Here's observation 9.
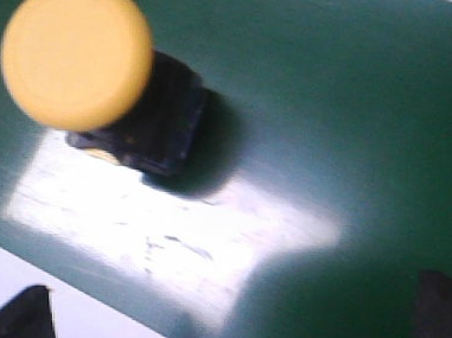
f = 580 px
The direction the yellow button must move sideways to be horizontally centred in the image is right.
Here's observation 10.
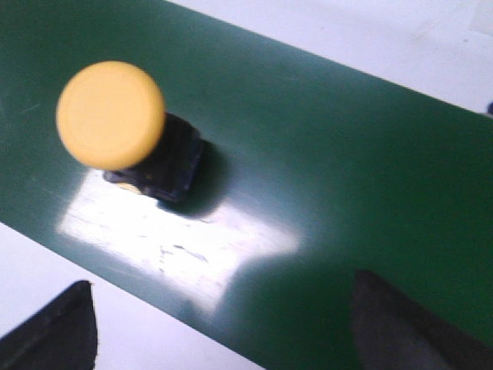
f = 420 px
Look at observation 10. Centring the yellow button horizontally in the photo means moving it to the right.
